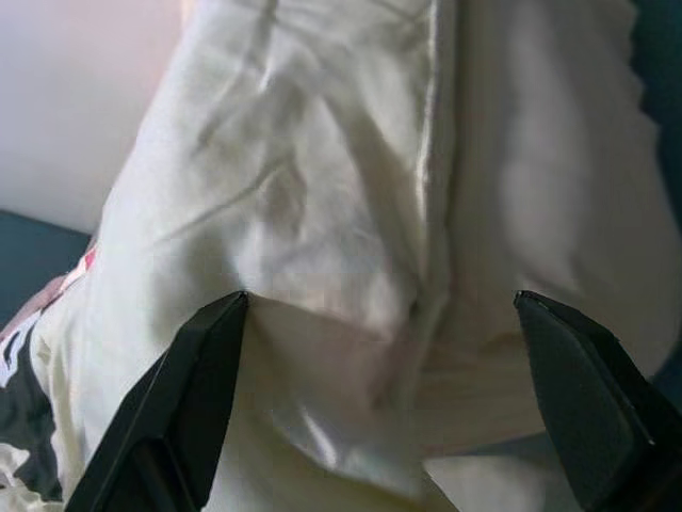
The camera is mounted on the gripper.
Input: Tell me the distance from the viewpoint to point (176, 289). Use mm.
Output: 112 mm
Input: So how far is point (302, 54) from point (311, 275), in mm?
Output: 69 mm
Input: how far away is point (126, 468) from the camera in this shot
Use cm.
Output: 6.5 cm
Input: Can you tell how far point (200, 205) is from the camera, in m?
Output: 0.114 m
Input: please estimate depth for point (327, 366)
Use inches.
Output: 4.3 in
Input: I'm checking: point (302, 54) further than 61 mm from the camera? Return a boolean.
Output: True
